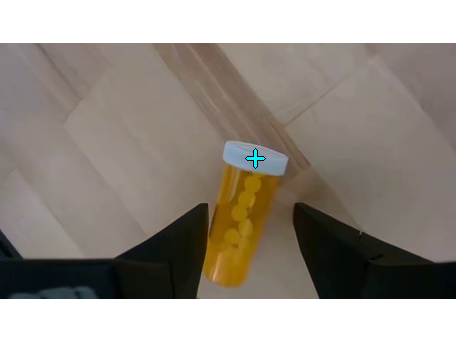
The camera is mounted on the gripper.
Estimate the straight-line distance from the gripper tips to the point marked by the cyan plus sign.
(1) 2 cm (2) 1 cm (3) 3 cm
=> 3
